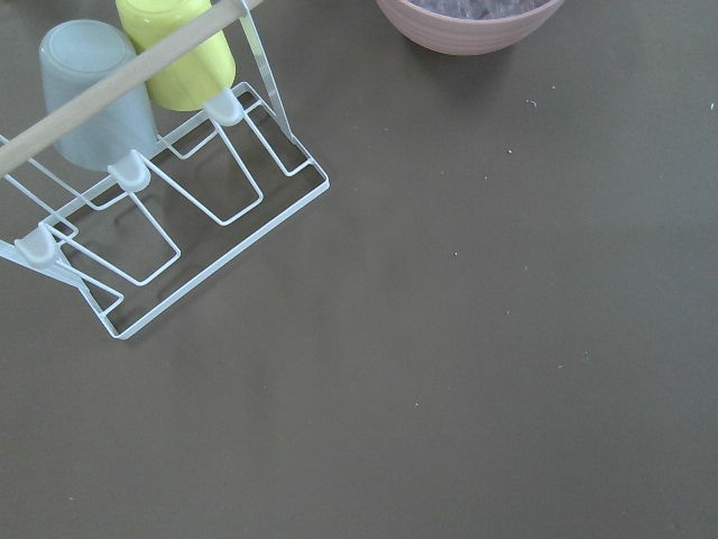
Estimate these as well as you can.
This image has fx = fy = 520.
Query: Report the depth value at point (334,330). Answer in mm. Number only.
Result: 441
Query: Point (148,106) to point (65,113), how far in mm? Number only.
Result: 91
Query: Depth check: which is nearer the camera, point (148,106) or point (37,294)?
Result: point (148,106)
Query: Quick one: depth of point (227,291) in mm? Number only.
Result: 452
